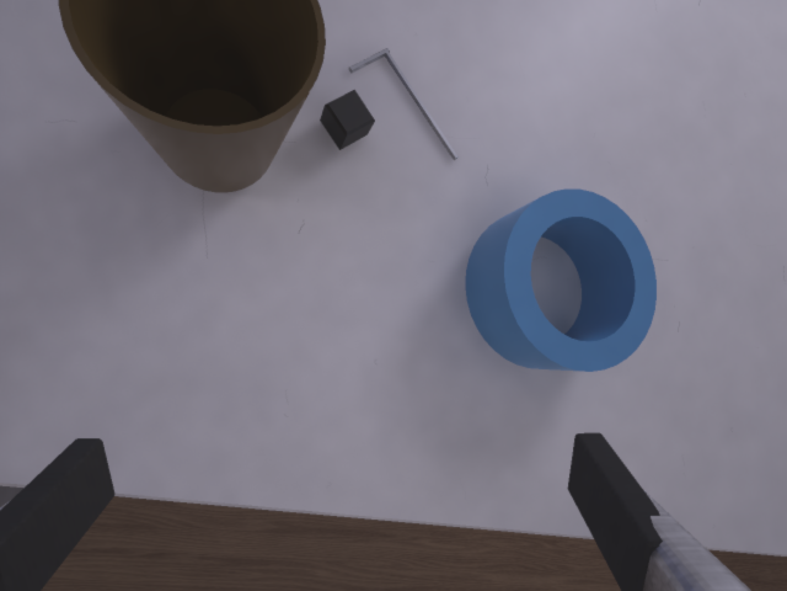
Question: How far forward along the gripper's pointing direction does the cup at (203,76) sit relative to the gripper's fingertips, in millimeters?
Answer: 193 mm.

Question: Using the camera on my hand, how far up or down is the block at (347,120) from where I point, in millimeters?
Answer: 83 mm up.

Question: Could you say whether the point at (267,25) or the hex key at (410,90) is closer to the end effector tips?
Answer: The point at (267,25).

Question: The gripper must shift which way to line up with the cup at (203,76), left or right?
Answer: Left.

Question: can u tell if the roll of tape at (598,265) is left or right of gripper
Answer: Right.

